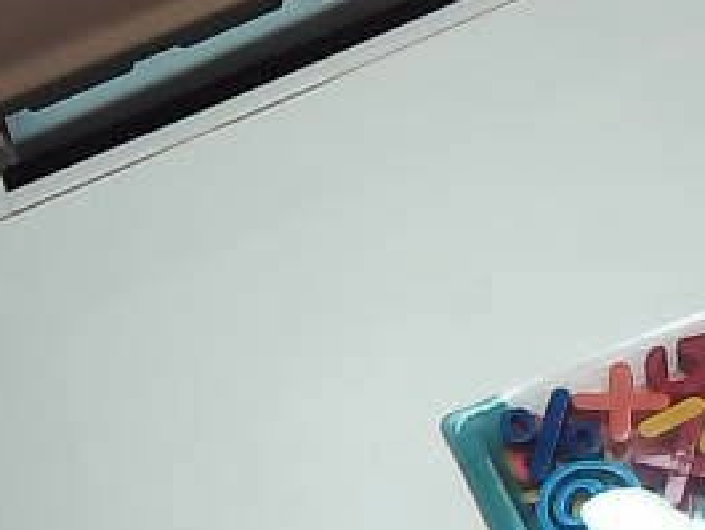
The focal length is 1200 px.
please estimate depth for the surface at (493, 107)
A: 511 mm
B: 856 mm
A: 511 mm
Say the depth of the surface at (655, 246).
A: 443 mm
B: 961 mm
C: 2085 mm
A: 443 mm
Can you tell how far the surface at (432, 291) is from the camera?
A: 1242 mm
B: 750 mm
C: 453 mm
C: 453 mm
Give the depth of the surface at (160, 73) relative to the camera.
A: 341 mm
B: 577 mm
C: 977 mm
B: 577 mm
